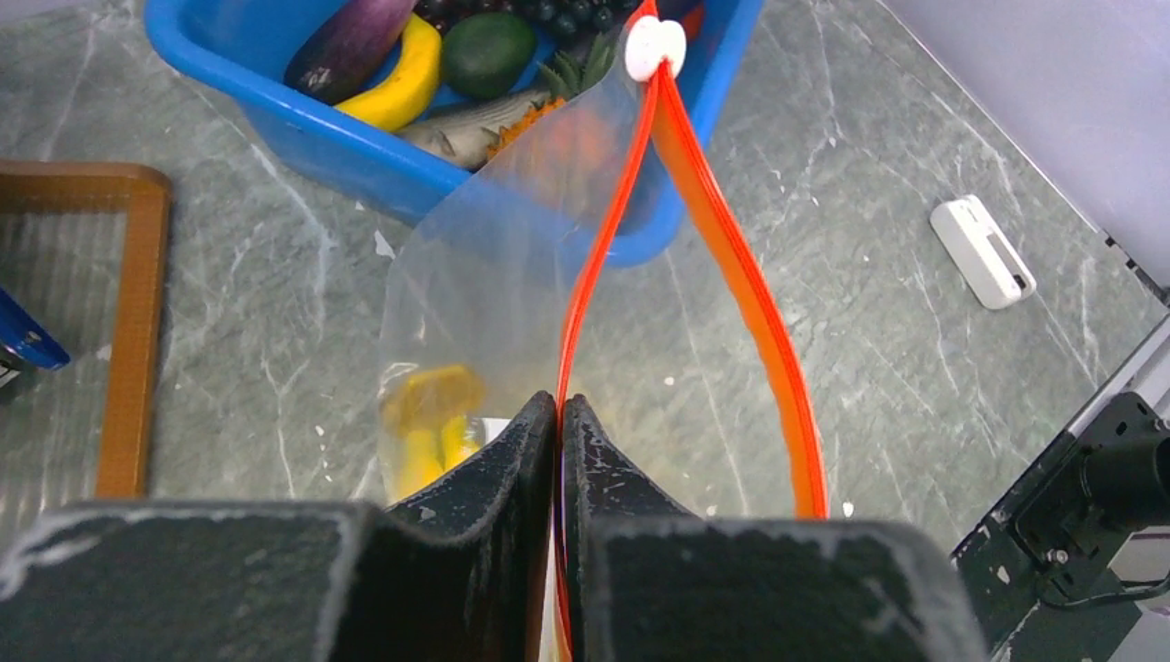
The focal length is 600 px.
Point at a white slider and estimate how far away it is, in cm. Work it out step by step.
Pixel: (1000, 282)
Endpoints: (949, 202), (1015, 301)
Apparent size = √((1015 − 949)² + (301 − 202)²) = 119 px
Actual size ≈ 10.2 cm
Distance = focal length × actual size ÷ apparent size = 600 × 10.2 ÷ 119 = 51.4 cm
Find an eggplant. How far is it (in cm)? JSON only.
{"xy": [338, 58], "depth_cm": 41.1}
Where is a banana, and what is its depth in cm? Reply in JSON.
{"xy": [388, 106], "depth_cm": 42.4}
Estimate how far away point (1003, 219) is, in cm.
57.0
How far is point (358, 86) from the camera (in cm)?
42.5
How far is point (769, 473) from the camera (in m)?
0.429
